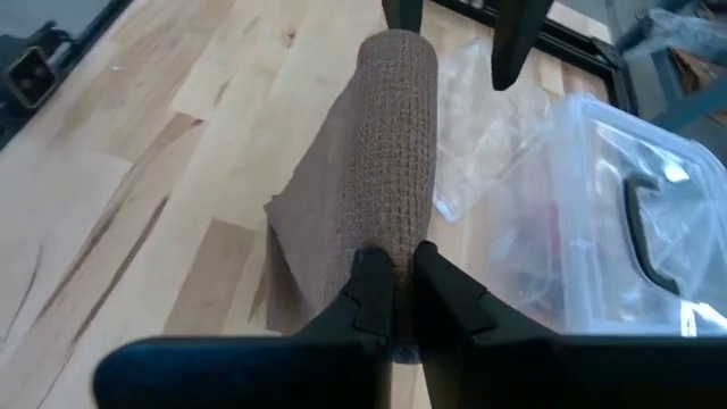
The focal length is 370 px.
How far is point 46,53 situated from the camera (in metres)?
0.334

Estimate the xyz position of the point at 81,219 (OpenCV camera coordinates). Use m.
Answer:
(-0.237, 0.015, 0.308)

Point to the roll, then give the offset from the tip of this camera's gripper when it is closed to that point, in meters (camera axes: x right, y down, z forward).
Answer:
(392, 149), offset (-0.002, -0.033, -0.007)

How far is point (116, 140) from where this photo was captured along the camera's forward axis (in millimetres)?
348

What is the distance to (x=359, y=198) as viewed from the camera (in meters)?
0.102

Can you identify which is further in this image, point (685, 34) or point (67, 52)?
point (685, 34)

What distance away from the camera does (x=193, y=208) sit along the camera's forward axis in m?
0.343

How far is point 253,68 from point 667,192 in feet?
1.451

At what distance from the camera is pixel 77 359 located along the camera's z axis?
263 mm

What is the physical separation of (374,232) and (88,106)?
385 millimetres

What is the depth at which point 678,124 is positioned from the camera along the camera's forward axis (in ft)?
4.540

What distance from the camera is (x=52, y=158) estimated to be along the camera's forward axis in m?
0.323

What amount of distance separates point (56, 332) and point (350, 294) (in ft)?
0.998

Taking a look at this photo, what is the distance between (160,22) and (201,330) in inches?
13.92

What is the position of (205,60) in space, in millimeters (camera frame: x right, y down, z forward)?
(-180, -162, 421)

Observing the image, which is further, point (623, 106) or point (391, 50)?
point (623, 106)

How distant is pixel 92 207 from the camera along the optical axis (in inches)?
12.42

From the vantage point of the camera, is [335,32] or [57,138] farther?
[335,32]
